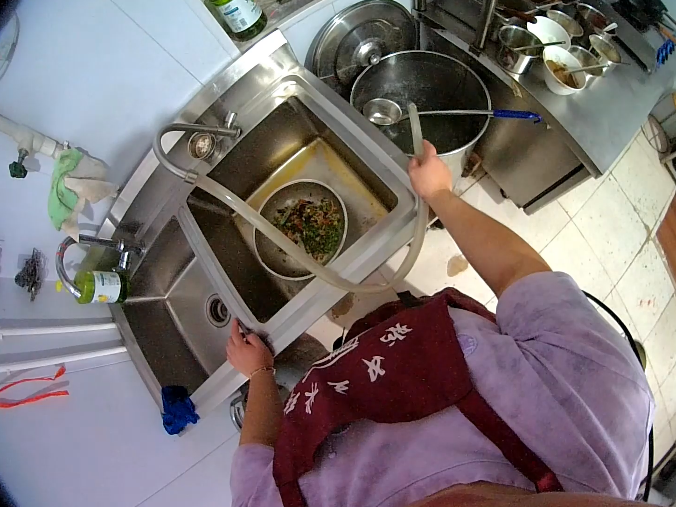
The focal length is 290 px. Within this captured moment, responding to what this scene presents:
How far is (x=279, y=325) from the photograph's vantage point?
0.594m

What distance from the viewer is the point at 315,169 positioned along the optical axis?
0.868 metres

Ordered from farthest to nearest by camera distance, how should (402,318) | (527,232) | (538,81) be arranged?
(527,232) > (538,81) > (402,318)

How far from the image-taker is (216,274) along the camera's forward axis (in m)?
0.641

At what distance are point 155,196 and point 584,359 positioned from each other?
0.956m

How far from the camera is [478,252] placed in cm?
38.6

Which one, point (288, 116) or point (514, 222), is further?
point (514, 222)

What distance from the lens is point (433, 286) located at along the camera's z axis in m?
1.370

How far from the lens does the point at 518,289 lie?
0.919 feet

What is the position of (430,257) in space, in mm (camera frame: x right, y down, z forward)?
(436, 18, 1307)

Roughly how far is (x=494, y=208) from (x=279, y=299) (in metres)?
1.165

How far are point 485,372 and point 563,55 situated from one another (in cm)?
91.7

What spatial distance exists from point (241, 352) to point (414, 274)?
0.985m

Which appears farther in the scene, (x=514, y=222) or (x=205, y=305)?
(x=514, y=222)

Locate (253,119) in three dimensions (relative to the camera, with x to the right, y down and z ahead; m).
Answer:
(-0.226, -0.339, 0.663)

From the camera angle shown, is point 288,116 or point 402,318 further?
point 288,116

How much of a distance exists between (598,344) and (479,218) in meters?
0.283

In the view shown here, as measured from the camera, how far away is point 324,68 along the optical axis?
70.7 cm

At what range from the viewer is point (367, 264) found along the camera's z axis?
0.560 m

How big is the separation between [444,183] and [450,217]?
82mm

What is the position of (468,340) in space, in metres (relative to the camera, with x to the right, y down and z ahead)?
(0.114, 0.079, 0.230)

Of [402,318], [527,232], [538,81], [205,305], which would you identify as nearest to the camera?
[402,318]

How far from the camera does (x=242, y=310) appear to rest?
61.4 centimetres
